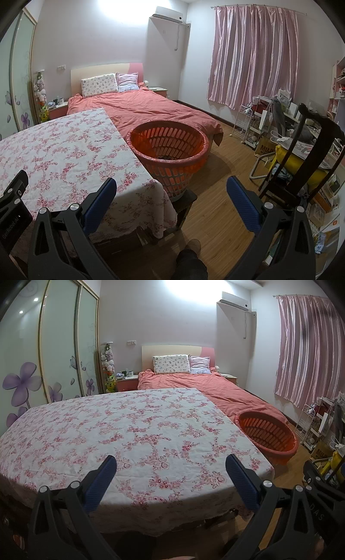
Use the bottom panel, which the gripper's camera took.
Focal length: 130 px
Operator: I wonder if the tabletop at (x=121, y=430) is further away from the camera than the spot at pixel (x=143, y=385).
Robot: no
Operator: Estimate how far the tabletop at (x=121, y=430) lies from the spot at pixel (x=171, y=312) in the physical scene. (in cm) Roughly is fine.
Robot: about 265 centimeters
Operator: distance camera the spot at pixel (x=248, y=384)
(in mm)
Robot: about 2895 millimeters
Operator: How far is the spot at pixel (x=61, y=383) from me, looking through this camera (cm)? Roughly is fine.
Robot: about 105 centimeters
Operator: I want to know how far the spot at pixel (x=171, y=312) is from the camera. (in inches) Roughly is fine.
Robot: about 76 inches
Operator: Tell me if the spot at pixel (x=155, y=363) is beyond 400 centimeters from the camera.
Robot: no
